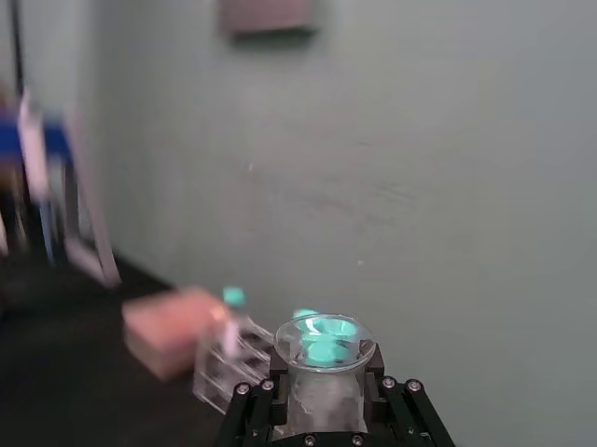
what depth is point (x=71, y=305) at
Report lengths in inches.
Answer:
21.5 inches
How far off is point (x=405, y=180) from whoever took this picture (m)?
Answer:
0.666 metres
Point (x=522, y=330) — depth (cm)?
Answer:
58.7 centimetres
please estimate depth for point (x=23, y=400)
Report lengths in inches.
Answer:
14.7 inches
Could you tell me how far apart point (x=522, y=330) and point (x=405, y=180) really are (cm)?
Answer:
31.2 centimetres
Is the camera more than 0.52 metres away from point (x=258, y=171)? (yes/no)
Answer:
Yes
